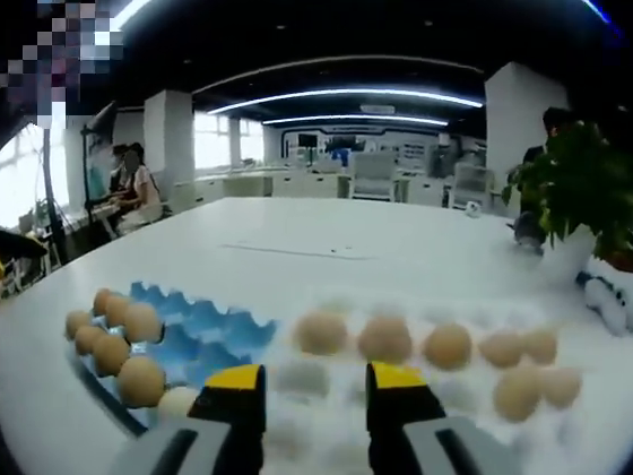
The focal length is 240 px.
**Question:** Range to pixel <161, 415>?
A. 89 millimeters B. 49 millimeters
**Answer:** A

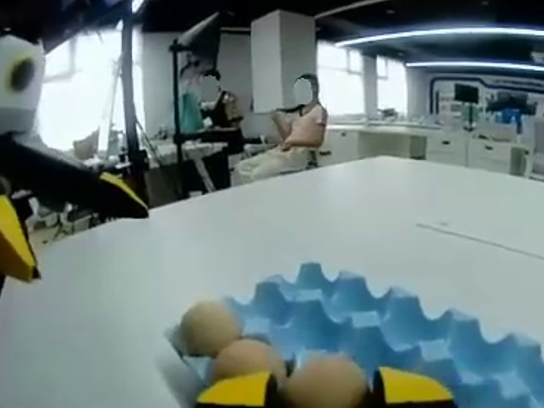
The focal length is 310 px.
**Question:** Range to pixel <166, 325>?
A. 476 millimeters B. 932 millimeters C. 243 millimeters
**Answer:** C

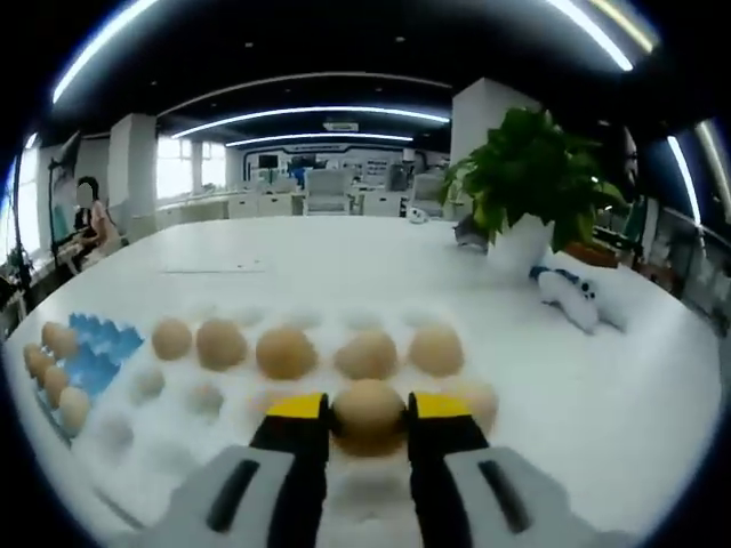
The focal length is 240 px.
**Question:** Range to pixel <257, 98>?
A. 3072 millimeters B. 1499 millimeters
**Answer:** A

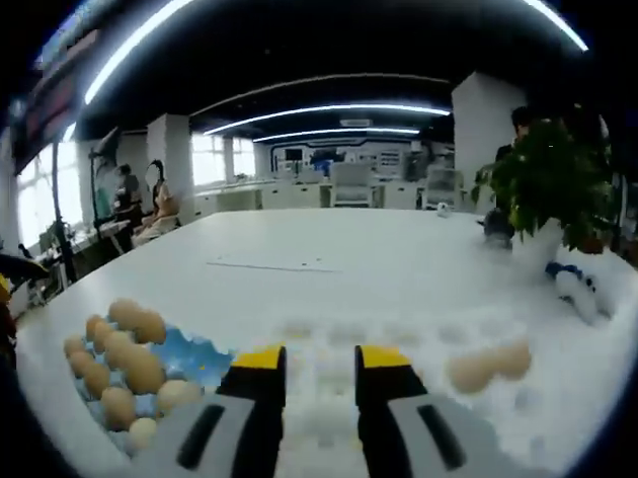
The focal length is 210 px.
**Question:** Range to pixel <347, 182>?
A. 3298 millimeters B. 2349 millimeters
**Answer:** B

